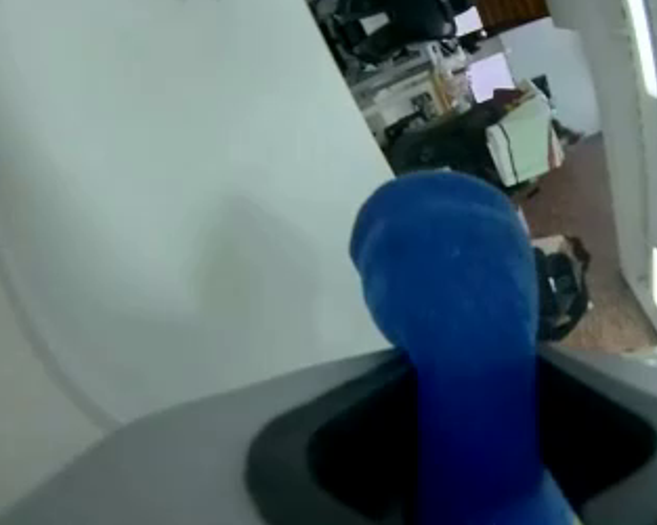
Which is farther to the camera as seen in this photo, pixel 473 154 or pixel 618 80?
pixel 618 80

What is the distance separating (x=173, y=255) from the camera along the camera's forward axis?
6.26 inches

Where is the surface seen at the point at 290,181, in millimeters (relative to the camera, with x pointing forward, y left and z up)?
(248, 30, 60)

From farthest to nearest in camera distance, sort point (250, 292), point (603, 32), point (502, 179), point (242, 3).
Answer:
point (603, 32) > point (502, 179) > point (242, 3) > point (250, 292)

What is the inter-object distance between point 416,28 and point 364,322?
1756 millimetres

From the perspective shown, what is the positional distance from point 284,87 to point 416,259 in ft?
0.783

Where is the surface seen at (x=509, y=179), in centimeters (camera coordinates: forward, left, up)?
(121.3, -77.8, 35.5)

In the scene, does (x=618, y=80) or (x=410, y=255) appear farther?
(x=618, y=80)

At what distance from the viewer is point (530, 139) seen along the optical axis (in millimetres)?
1084

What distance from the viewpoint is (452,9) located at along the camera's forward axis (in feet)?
4.159

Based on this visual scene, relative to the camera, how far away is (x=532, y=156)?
1.120m

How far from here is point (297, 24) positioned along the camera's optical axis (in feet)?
1.005

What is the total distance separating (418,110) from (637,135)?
3.133 metres

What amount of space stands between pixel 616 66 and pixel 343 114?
3.724m

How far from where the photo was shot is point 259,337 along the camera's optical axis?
0.188m

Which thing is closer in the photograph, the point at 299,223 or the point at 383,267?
the point at 383,267

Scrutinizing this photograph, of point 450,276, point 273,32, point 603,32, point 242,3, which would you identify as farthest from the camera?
point 603,32

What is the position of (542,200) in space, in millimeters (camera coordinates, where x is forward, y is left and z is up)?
(3810, -3023, 820)

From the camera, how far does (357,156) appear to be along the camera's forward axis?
0.360 m

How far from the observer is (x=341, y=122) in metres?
0.346

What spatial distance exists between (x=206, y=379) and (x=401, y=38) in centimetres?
191.2

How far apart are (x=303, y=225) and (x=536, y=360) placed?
191 mm

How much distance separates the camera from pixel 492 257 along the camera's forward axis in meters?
0.085
